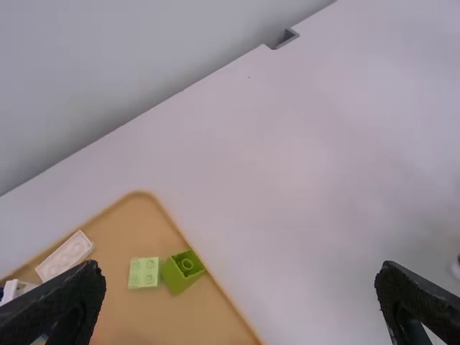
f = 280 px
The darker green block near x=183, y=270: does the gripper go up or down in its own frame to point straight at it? Down.
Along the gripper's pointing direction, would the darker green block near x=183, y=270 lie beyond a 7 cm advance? Yes.
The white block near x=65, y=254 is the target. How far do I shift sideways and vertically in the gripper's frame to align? Left: 20.7 cm, down: 16.2 cm.
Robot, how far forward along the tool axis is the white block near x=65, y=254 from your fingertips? 19.0 cm.
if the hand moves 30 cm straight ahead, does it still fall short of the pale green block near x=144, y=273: No.
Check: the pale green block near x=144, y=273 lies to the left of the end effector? Yes.
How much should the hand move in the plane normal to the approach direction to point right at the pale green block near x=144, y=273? Left: 10.3 cm, down: 16.4 cm.
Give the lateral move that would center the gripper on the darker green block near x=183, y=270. Left: 5.8 cm.
